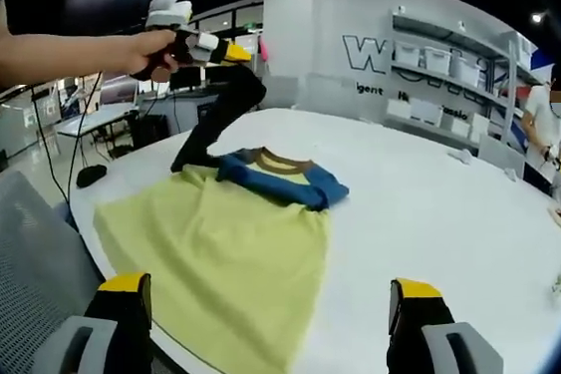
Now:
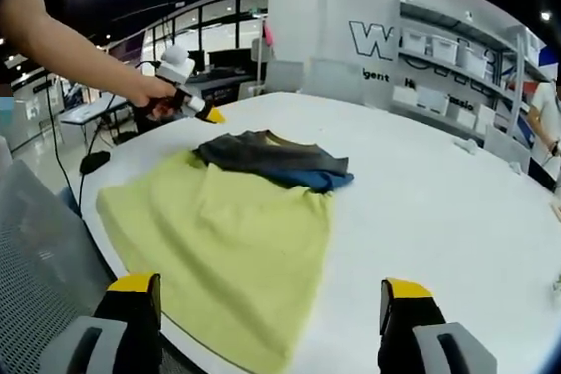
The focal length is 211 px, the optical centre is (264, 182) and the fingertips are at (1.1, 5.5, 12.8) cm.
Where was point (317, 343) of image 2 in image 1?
[316, 357]
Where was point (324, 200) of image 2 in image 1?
[320, 218]
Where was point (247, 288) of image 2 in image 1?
[246, 306]
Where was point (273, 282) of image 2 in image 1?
[271, 299]
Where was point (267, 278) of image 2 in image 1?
[265, 295]
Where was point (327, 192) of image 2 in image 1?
[323, 210]
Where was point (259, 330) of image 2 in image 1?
[258, 346]
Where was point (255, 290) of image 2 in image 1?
[254, 308]
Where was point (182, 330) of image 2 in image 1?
[181, 345]
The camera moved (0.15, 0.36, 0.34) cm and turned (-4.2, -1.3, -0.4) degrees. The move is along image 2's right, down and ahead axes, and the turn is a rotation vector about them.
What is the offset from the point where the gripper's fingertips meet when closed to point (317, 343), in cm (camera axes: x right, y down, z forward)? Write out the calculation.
Match in image 1: (316, 357)
Lens distortion: too large to triangulate
Depth: about 14.1 cm
Right of the camera: about 4.6 cm
Down from the camera: about 14.1 cm
Offset = (right, down, depth) - fingertips = (4.6, 14.1, 14.1) - (1.1, 5.5, 12.8) = (3.5, 8.6, 1.3) cm
Between the fingers? no
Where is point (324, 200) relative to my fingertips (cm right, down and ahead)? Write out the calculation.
Match in image 1: (320, 218)
Lens distortion: small
Without the rotation = (320, 218) rotated by (4.2, 1.3, 0.4) degrees = (324, 203)
Parallax in y = 203 - 200 = 3 px, too small to triangulate
Depth: about 29.3 cm
Right of the camera: about 8.5 cm
Down from the camera: about 2.7 cm
Offset = (right, down, depth) - fingertips = (8.5, 2.7, 29.3) - (1.1, 5.5, 12.8) = (7.4, -2.8, 16.5) cm
Between the fingers? no
